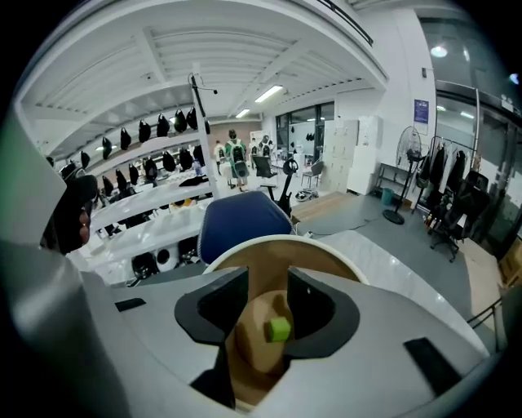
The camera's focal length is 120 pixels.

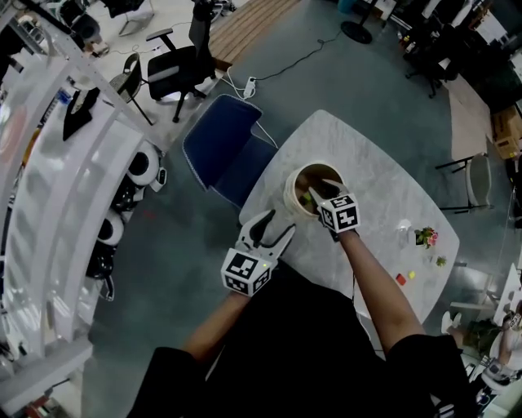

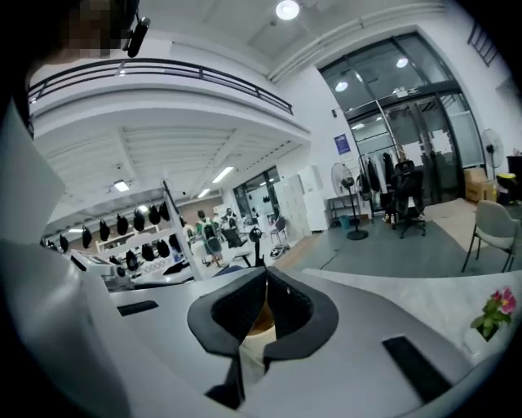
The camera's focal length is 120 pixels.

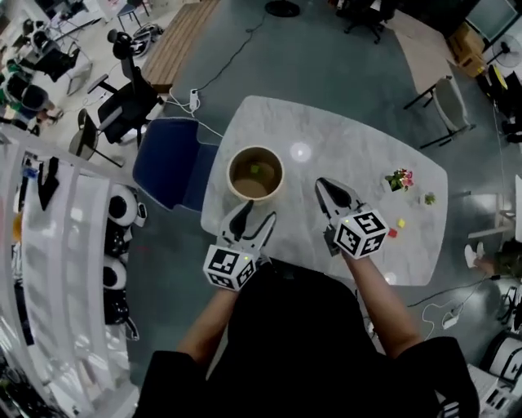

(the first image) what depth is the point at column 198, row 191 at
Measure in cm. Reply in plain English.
The photo places the point at column 198, row 191 at a depth of 93 centimetres.

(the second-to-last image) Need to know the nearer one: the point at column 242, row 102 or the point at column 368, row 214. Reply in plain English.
Weighing the point at column 242, row 102 against the point at column 368, row 214 for camera distance, the nearer is the point at column 242, row 102.

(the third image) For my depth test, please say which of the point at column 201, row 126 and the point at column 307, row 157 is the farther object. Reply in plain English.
In terms of distance to the camera, between the point at column 201, row 126 and the point at column 307, row 157 the larger belongs to the point at column 307, row 157.

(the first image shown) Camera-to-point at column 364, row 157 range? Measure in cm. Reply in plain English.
The depth of the point at column 364, row 157 is 208 centimetres.

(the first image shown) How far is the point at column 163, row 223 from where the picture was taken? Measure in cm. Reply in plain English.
The range from the camera to the point at column 163, row 223 is 120 centimetres.

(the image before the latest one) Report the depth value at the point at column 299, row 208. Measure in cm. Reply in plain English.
The depth at the point at column 299, row 208 is 340 centimetres.

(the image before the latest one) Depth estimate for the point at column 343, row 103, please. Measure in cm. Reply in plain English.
The depth at the point at column 343, row 103 is 237 centimetres.

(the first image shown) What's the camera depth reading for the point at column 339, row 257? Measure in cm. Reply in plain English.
The point at column 339, row 257 lies at roughly 13 centimetres from the camera.

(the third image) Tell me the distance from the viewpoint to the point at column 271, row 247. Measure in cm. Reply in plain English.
Measured from the camera, the point at column 271, row 247 is 367 centimetres away.

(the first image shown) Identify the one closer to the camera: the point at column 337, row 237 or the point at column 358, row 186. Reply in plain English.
For the point at column 337, row 237 versus the point at column 358, row 186, closer to the camera is the point at column 337, row 237.

